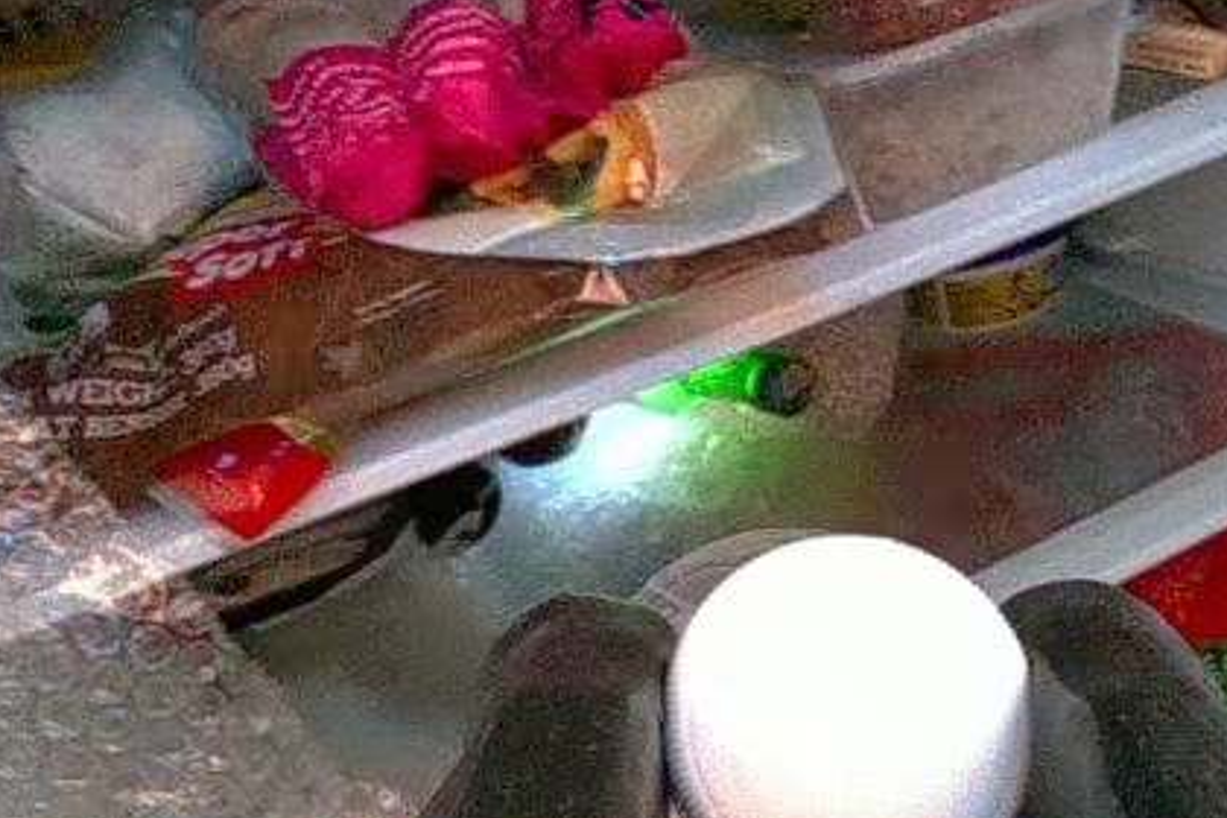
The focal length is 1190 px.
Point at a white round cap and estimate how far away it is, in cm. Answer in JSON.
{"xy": [848, 682], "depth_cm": 8.6}
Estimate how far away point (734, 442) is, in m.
0.606
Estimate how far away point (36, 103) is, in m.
0.313
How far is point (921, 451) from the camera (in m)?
0.556
